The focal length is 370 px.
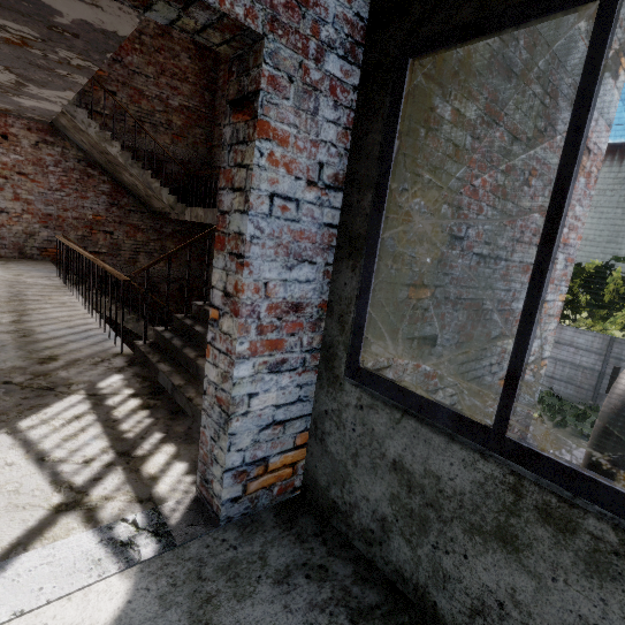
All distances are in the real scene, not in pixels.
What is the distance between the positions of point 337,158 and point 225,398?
1281 mm

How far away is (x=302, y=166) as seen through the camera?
5.51 ft

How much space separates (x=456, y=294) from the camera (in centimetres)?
280

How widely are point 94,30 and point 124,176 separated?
5989 millimetres

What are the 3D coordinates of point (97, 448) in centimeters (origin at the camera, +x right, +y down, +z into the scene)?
(-135, 86, 239)

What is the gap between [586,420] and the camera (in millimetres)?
15837

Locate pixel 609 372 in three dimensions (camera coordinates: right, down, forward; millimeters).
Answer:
(14084, 2847, 16606)

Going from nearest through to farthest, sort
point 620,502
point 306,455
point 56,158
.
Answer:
1. point 620,502
2. point 306,455
3. point 56,158

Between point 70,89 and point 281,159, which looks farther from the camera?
point 70,89

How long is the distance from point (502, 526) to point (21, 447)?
8.72 ft

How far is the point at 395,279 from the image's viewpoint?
2288 millimetres

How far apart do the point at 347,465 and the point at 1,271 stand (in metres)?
8.63

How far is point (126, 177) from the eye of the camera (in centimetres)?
941

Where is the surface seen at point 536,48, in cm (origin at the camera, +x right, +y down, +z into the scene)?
(169, -197, 271)

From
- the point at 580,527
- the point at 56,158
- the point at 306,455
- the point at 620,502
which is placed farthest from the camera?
the point at 56,158

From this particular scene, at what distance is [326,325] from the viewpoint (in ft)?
6.51

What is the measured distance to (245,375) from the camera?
69.1 inches

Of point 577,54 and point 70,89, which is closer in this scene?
point 577,54

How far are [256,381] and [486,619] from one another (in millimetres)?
1318

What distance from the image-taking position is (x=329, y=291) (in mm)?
1957

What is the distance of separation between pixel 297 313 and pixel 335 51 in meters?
1.20

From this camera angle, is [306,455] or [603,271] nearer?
[306,455]

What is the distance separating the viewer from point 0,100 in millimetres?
7525
